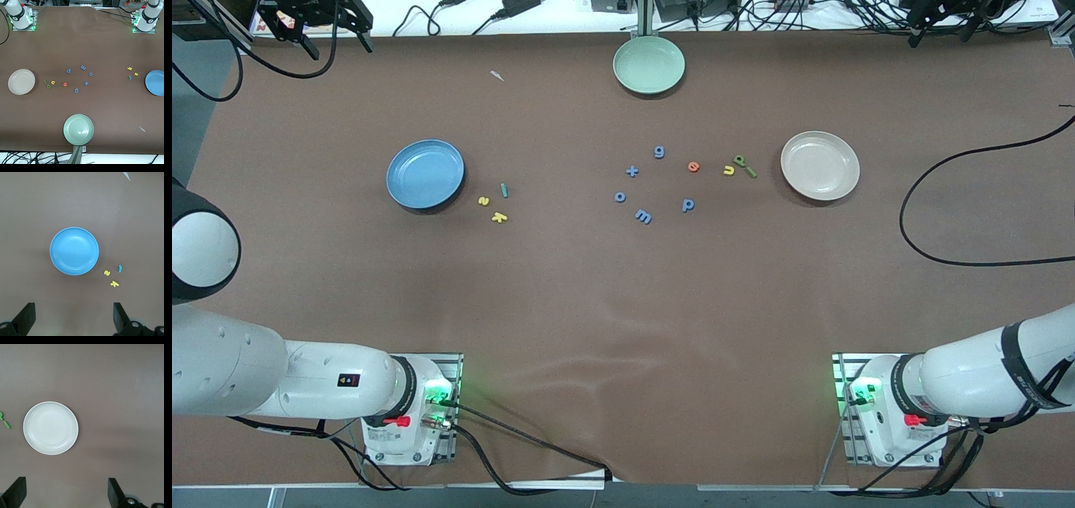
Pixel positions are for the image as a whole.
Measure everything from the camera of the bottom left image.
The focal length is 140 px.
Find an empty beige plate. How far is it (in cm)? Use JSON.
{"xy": [50, 427], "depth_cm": 52.4}
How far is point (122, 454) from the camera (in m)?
0.55
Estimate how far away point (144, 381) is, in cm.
48.7
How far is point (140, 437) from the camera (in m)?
0.54
